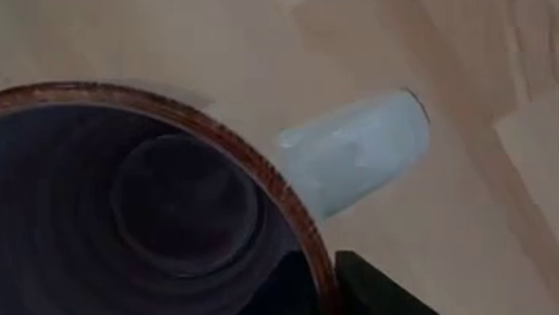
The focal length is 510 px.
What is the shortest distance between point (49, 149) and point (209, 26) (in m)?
0.096

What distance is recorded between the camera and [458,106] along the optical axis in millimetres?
202

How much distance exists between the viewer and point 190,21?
0.650ft

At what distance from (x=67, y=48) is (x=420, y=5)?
13.6 cm

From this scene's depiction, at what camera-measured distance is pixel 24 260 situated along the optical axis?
4.68 inches

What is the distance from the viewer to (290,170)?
7.73 inches

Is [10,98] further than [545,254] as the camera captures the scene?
No

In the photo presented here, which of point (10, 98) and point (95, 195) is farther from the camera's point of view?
point (95, 195)

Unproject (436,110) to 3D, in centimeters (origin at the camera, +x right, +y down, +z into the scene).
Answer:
(6.1, -1.8, 20.1)

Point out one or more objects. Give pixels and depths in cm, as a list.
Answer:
- pale handle (350, 155): 19.8 cm

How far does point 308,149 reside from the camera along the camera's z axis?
19.7cm

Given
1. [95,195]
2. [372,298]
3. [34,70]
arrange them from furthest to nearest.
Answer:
[34,70], [95,195], [372,298]

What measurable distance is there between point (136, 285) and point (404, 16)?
140 millimetres

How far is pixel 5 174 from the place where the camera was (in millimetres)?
109

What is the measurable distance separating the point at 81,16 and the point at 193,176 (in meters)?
0.080

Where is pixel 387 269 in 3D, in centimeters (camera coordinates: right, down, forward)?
(4.2, 4.4, 19.6)

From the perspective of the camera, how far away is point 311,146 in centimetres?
19.7

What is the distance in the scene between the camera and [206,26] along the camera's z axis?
19.8cm
